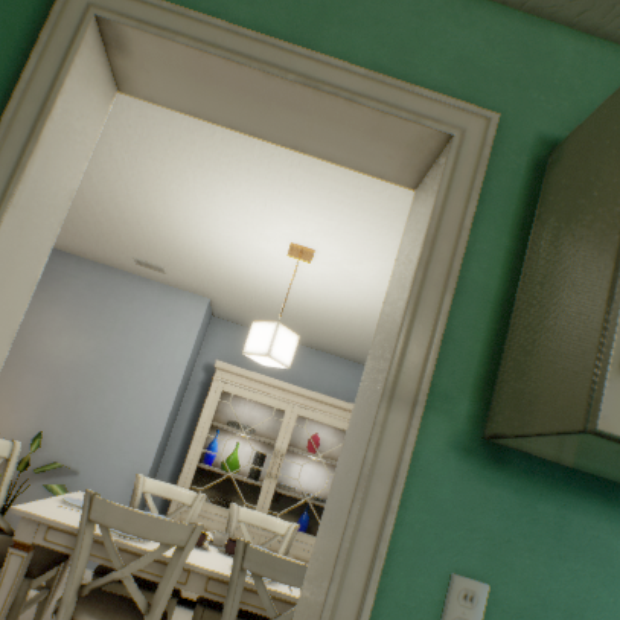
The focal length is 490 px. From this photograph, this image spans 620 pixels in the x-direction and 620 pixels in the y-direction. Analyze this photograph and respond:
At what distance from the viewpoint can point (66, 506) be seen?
221 centimetres

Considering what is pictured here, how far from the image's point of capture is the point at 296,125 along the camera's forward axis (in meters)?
1.33

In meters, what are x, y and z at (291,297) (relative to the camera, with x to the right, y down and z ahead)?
(-0.15, -0.07, 3.68)

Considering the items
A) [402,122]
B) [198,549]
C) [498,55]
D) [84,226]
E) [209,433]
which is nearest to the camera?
[402,122]

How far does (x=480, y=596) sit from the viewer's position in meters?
0.93

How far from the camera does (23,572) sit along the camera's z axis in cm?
187

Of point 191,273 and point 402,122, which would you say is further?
point 191,273

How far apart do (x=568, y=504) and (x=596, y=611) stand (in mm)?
214

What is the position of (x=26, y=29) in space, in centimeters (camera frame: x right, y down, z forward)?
(-63, -61, 113)

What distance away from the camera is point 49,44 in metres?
1.13

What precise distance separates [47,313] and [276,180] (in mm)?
2735

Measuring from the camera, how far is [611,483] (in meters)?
1.06

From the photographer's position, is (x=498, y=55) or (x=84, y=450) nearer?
(x=498, y=55)

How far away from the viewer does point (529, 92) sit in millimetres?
1315

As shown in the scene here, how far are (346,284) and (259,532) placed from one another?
7.08 feet

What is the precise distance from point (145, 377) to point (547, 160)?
3.46 meters

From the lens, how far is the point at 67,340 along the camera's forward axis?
3964 millimetres

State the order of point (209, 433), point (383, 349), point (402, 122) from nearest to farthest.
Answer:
point (383, 349) → point (402, 122) → point (209, 433)

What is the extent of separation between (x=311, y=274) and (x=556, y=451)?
2348 millimetres

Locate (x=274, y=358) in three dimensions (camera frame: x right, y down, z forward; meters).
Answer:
(-0.19, 0.27, 2.61)

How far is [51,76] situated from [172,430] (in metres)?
3.72

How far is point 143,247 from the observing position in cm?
357

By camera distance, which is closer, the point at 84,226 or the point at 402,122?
the point at 402,122
